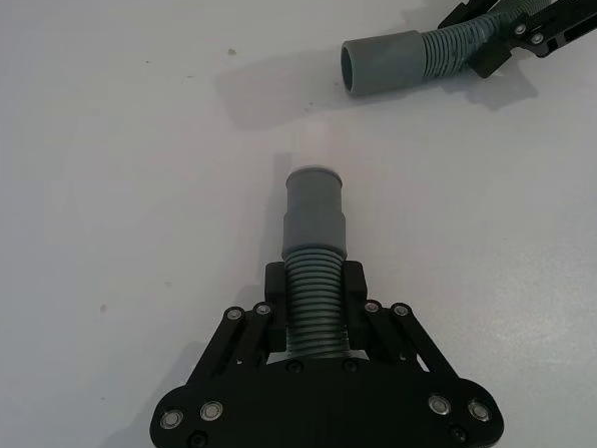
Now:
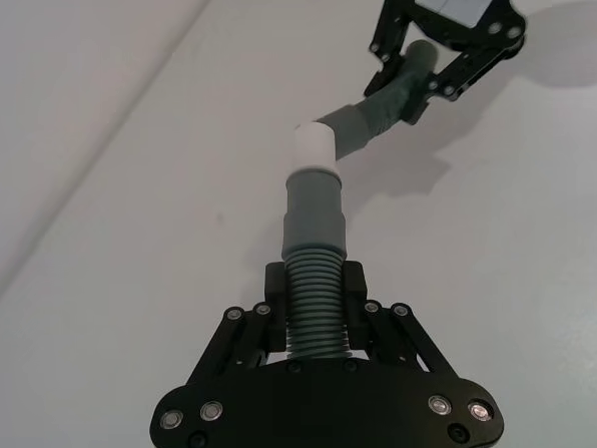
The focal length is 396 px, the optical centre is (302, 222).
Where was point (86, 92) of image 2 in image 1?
out of view
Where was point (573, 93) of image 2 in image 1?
out of view
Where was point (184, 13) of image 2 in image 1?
out of view
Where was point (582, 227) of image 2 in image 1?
out of view
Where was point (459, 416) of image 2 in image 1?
on the gripper
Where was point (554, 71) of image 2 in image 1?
out of view
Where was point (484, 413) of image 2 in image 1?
on the gripper
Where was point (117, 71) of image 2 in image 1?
out of view
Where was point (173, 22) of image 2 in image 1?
out of view
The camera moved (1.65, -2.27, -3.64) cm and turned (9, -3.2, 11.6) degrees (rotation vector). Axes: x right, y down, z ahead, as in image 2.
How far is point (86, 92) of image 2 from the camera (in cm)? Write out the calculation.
In image 1: out of view, so can't triangulate
Depth by eye ≈ 41.7 cm
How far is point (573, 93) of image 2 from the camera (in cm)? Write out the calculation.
In image 1: out of view, so can't triangulate
Depth by eye ≈ 27.4 cm
